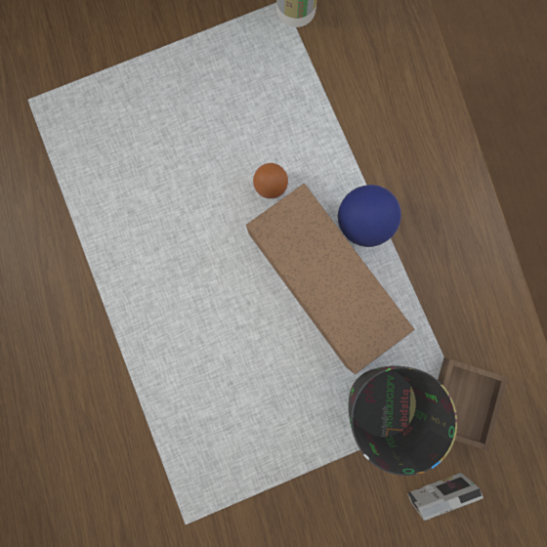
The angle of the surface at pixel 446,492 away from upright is 0 deg.
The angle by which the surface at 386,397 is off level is 0 deg.
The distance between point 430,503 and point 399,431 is 7.2 centimetres.
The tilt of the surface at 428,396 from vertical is 9 deg.
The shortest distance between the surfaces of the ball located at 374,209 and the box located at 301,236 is 0.6 centimetres.
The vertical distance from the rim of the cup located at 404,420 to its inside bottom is 7.5 centimetres.
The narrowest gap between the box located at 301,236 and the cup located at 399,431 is 0.7 centimetres.
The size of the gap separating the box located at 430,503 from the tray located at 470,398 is 3.3 centimetres.
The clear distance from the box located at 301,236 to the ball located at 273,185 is 1.2 centimetres.
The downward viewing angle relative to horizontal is 84 deg.
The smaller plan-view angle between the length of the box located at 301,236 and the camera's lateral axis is 54 deg.
